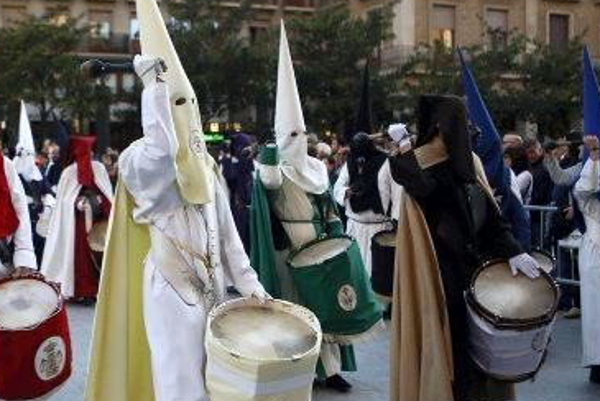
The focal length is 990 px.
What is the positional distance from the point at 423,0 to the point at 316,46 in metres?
9.32

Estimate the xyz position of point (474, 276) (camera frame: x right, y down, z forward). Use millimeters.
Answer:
(951, 425, 5645)

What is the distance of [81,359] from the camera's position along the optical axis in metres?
7.93

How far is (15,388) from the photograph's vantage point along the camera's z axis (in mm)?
5127

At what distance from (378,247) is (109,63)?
359 cm

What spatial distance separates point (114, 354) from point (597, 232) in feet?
14.1

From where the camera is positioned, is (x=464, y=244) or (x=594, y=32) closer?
(x=464, y=244)

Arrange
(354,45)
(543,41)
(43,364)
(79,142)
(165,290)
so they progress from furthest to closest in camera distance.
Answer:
(543,41) → (354,45) → (79,142) → (43,364) → (165,290)

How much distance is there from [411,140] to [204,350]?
3.37 m

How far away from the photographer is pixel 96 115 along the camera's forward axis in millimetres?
38901

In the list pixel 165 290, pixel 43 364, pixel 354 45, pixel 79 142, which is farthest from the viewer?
pixel 354 45

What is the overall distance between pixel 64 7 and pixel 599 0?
83.9 ft

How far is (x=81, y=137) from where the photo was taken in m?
11.0

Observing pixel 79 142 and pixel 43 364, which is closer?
pixel 43 364

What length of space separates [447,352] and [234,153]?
1054 cm

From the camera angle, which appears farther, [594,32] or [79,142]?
[594,32]

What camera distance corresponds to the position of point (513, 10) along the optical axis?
48.2 meters

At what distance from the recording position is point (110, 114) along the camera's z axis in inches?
1646

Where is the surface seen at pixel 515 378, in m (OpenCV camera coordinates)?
(1.16, 0.98, 5.60)

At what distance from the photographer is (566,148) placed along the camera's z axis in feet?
51.0

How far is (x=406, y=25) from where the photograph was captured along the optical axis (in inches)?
1766

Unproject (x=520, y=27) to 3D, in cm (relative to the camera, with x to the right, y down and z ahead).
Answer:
(1011, -807, 4801)

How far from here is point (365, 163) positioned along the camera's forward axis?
966cm
